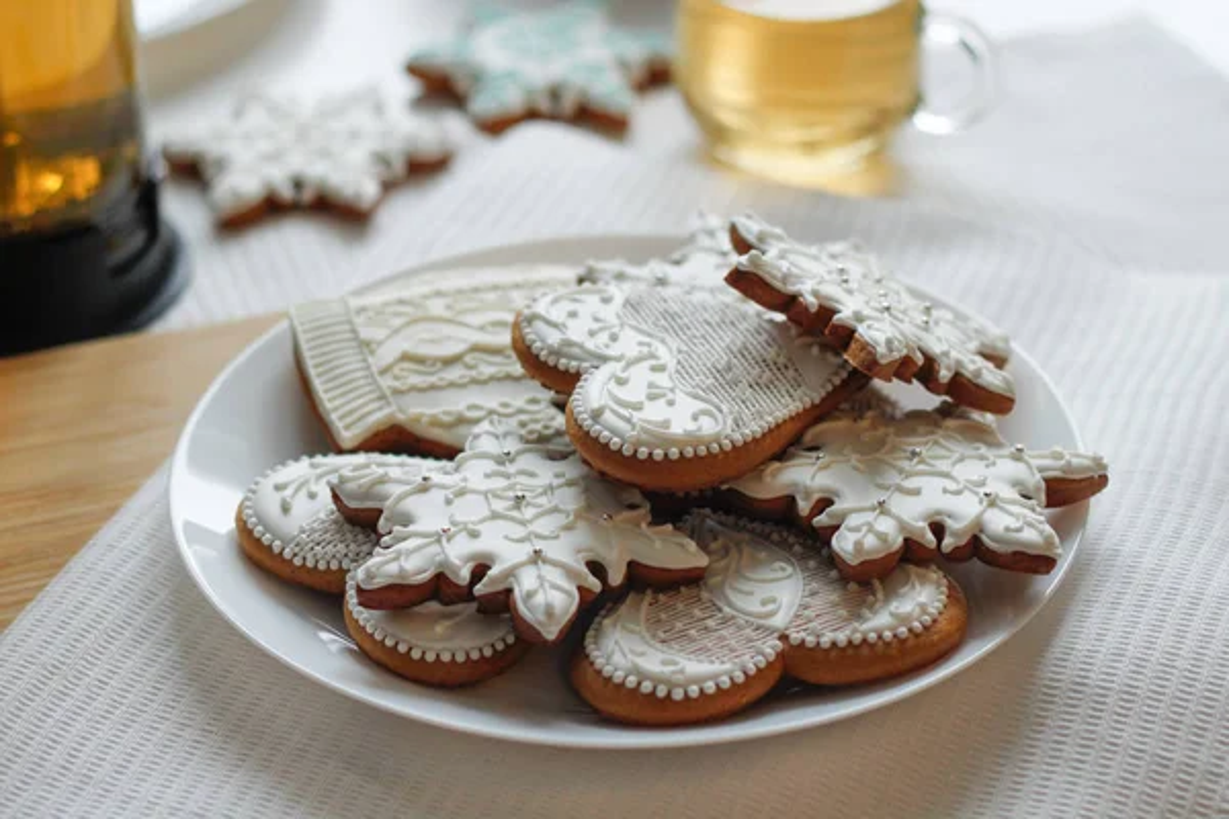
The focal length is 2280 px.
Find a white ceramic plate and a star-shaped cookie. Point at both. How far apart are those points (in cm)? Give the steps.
White ceramic plate: pixel (533, 686), depth ≈ 53.6 cm
Star-shaped cookie: pixel (920, 490), depth ≈ 54.7 cm
Difference across the image ≈ 10.3 cm
Depth difference = 54.7 - 53.6 = 1.1 cm
Distance = √(difference across the image² + depth difference²) = √(10.3² + 1.1²) = 10.4 cm
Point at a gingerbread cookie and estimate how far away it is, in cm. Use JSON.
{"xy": [760, 627], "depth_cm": 52.7}
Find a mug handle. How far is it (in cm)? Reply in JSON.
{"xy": [978, 62], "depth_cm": 80.0}
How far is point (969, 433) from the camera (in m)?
0.575
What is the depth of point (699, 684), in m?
0.512
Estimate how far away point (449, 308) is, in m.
0.629
